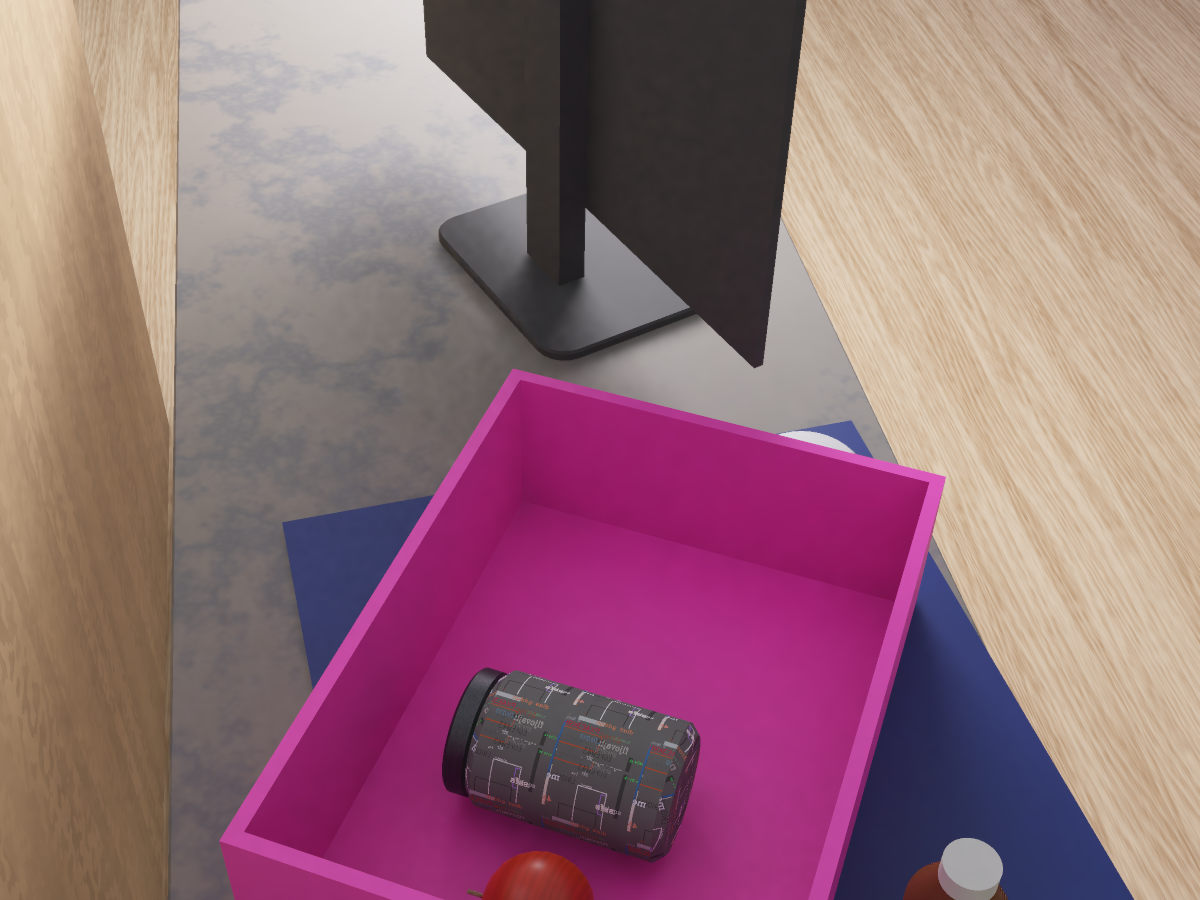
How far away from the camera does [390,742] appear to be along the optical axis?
0.985 m

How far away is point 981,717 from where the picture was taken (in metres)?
1.013

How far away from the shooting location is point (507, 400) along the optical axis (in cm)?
104.9

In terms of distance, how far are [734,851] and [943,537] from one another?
4.760ft

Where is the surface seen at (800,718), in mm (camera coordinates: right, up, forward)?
(129, -173, 1005)

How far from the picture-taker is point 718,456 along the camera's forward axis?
1.048 m

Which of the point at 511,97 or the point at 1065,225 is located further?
the point at 1065,225

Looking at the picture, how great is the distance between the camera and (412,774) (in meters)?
0.968

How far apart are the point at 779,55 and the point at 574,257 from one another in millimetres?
372

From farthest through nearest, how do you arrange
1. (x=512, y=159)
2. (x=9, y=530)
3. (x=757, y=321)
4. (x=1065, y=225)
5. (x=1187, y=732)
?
(x=1065, y=225) → (x=1187, y=732) → (x=512, y=159) → (x=9, y=530) → (x=757, y=321)

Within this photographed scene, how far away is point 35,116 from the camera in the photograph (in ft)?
5.300

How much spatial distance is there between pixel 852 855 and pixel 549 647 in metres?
0.242

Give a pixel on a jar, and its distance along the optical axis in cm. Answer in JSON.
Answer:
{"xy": [572, 761], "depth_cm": 88.5}

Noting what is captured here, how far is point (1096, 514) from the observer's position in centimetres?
235.6

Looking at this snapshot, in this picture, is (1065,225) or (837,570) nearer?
(837,570)

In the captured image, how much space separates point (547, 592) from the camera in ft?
3.543

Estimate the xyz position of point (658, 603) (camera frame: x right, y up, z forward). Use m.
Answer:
(0.040, -0.106, 1.075)

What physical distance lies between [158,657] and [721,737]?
4.090ft
